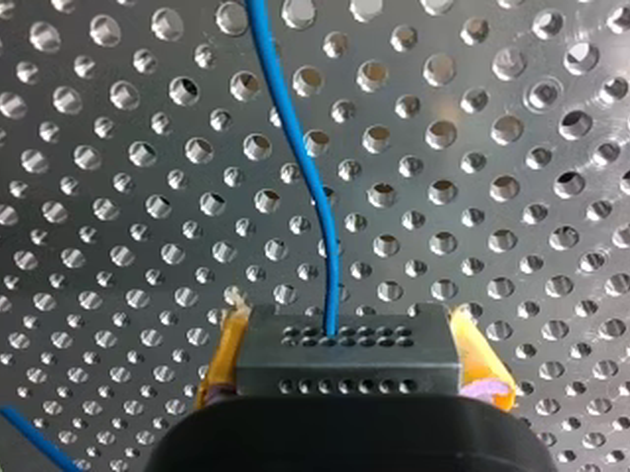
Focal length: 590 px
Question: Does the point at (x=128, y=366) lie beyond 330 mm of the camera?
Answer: no

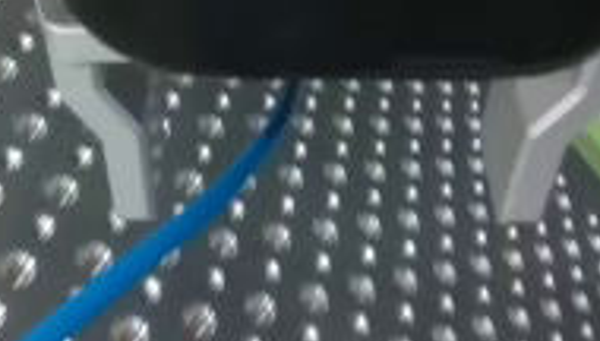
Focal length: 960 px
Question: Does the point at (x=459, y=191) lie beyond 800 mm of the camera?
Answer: no

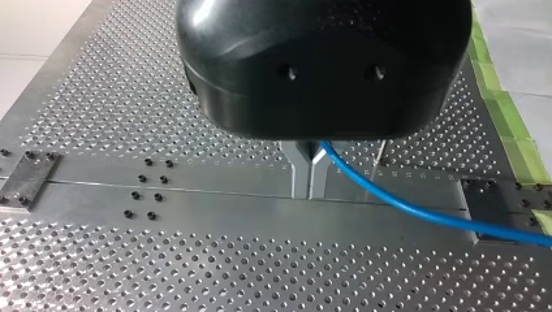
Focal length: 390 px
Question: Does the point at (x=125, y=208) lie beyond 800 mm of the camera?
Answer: no

